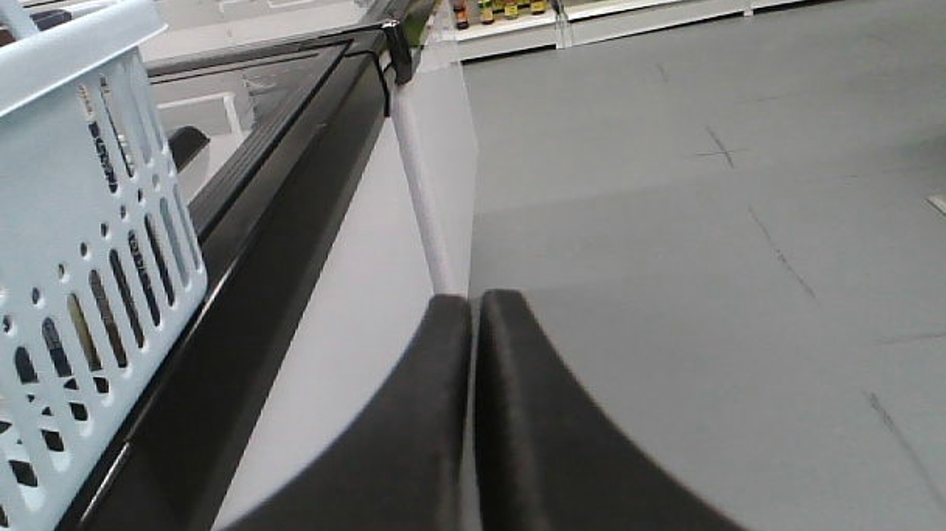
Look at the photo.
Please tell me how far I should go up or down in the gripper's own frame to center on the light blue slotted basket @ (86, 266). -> Down 6.8cm
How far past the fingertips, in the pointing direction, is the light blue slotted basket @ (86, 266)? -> About 14.4cm
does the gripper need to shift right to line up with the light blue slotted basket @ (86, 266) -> No
